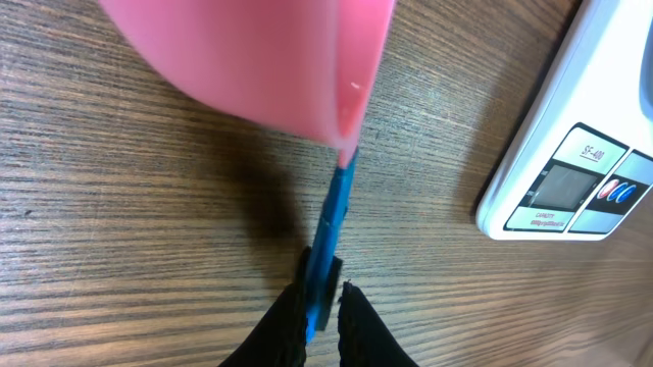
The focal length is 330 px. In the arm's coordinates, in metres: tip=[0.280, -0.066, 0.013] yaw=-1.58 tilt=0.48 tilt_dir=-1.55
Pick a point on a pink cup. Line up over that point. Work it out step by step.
Pink cup: at (256, 61)
Going straight down, the gripper lands at: (287, 247)
Offset right in the picture ~ -0.010 m
Offset up in the picture ~ 0.064 m
Picture right, in the arm's axes = (cos(yaw), sin(yaw)) = (cos(-1.58), sin(-1.58)) = (-0.009, -1.000)
Picture up, in the arm's axes = (-sin(yaw), cos(yaw)) = (1.000, -0.009)
Move = offset right * picture right + offset up * picture up = -0.010 * (-0.009, -1.000) + 0.064 * (1.000, -0.009) = (0.064, 0.009) m
New position = tip + move = (0.280, -0.066) + (0.064, 0.009) = (0.344, -0.057) m
Distance to move = sqrt(0.064**2 + 0.009**2) = 0.065 m
Lined up before the move (within 0.02 m)? 0.065 >= 0.02, so no
